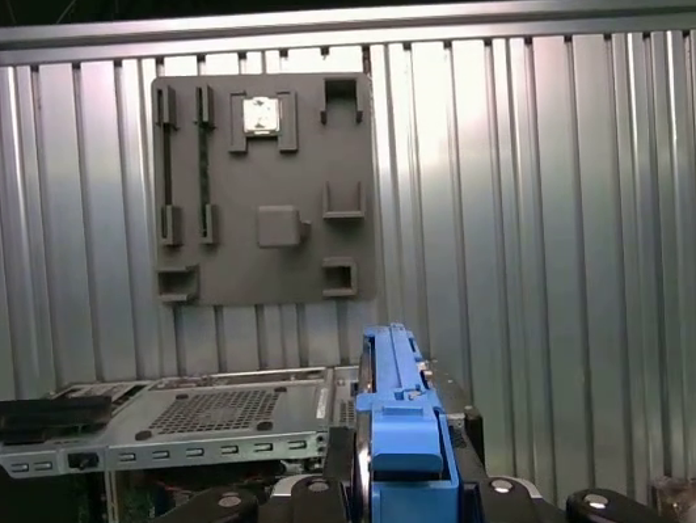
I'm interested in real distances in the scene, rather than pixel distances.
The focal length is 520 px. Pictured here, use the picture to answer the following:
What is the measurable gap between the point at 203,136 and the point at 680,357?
51.9cm

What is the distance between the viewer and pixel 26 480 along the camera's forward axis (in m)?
0.418

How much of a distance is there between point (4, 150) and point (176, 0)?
993 millimetres

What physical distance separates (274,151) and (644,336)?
40.9cm

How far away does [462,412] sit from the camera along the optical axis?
34.8 cm

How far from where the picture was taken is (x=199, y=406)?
40.5 centimetres

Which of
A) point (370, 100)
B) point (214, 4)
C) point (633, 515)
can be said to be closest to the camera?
point (633, 515)

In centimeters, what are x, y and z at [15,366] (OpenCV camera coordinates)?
(-32.4, 10.2, 51.2)

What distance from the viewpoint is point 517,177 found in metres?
0.505

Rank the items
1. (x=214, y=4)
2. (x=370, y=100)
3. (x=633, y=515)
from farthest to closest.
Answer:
(x=214, y=4) > (x=370, y=100) > (x=633, y=515)

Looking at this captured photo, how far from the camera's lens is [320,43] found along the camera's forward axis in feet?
1.628

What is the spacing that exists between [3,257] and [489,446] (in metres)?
0.511

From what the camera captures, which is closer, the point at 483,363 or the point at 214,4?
the point at 483,363

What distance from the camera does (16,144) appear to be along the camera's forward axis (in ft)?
1.642

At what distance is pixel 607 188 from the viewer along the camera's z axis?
50.4 centimetres

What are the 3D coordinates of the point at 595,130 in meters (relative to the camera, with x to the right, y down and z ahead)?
(0.246, -0.130, 0.502)

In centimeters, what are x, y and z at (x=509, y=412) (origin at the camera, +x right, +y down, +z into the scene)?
(16.1, 15.0, 51.5)

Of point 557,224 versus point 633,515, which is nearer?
point 633,515

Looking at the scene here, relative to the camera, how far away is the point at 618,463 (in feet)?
1.693

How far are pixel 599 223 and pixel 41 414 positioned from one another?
0.503 m

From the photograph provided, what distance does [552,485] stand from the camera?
0.518 meters

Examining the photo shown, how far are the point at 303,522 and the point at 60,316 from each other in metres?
0.494

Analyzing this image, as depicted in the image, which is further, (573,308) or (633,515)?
(573,308)
